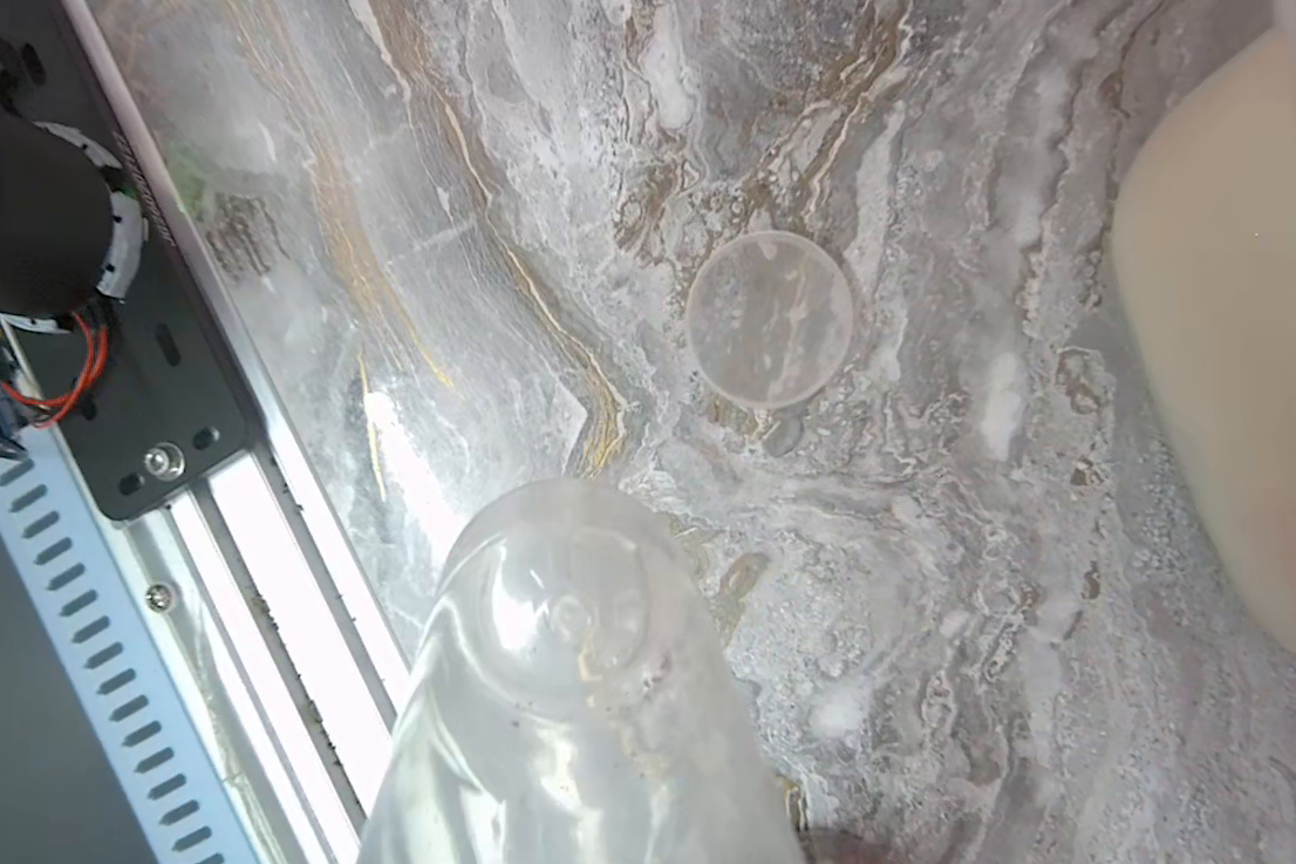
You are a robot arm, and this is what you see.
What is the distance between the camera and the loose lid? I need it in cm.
Roughly 27.2 cm from the viewpoint.
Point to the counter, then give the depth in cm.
column 969, row 107, 25.9 cm
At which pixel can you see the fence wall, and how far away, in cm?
I don't see the fence wall anywhere in the frame.
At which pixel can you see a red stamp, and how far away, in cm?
I don't see a red stamp.
